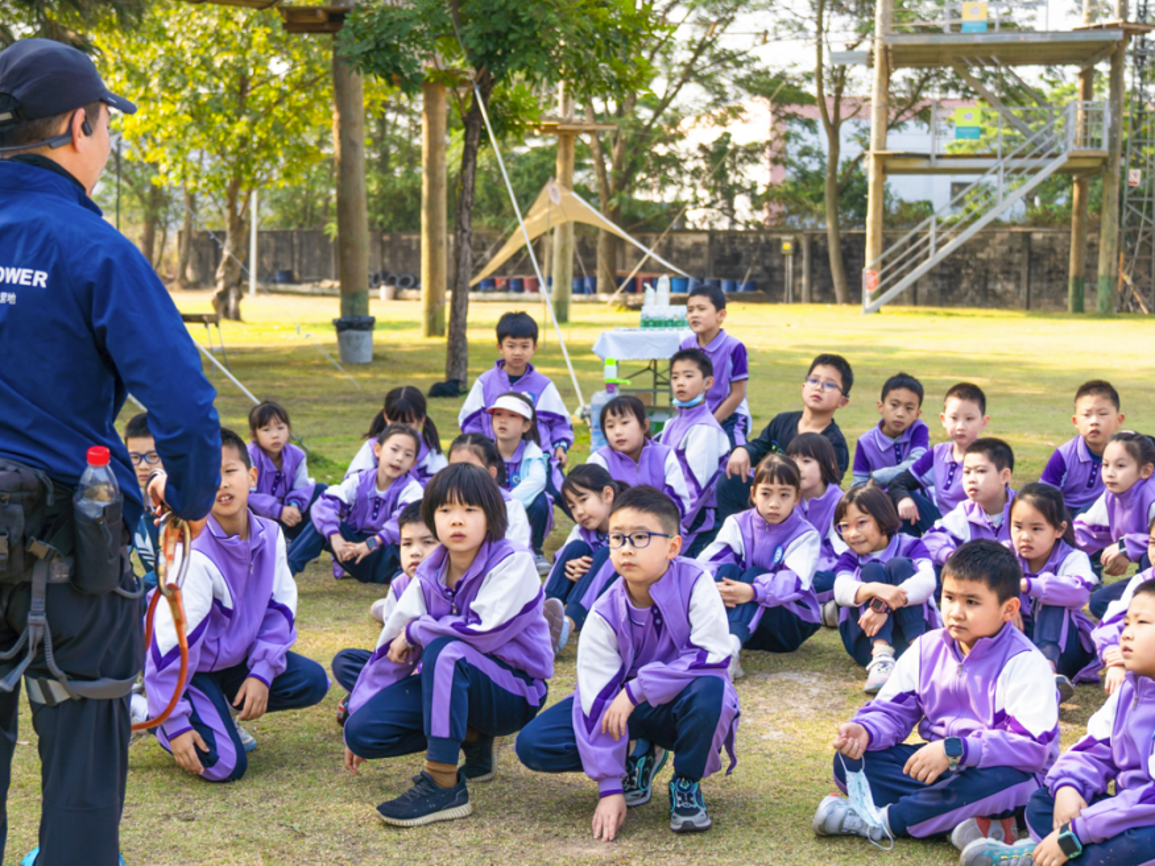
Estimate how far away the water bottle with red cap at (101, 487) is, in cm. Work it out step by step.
Opposite edges: (96, 445), (96, 519)
Physical size: about 12.7 cm
Size in pixels = 519 - 445 = 74 px
Focal length: about 1290 px
Distance from the camera = focal length * physical size / size in pixels = 1290 * 12.7 / 74 = 221.4 cm
